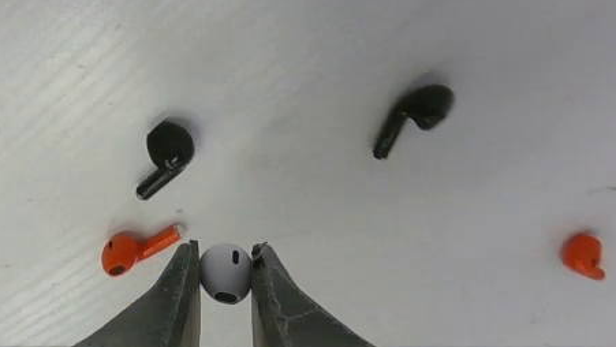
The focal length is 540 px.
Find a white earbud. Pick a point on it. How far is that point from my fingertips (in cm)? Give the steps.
Where the fingertips would meet: pixel (228, 254), depth: about 14.9 cm
White earbud: pixel (224, 267), depth: about 13.3 cm
Ahead = object depth - fingertip depth = 13.3 - 14.9 = -1.6 cm
Right of the fingertips: about -0.1 cm
Down from the fingertips: about 0.1 cm
Straight-line distance = sqrt(ahead^2 + right^2 + down^2) = sqrt((-1.6)^2 + (-0.1)^2 + 0.1^2) = 1.6 cm
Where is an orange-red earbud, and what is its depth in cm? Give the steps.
Pixel: (582, 250)
Opposite edges: (583, 234), (583, 275)
Size in pixels = 275 - 234 = 41 px
Physical size: about 1.8 cm
Depth = focal length * physical size / size in pixels = 540 * 1.8 / 41 = 23.7 cm
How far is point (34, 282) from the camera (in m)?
0.217
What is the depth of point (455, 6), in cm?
15.9
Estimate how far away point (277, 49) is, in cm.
16.3
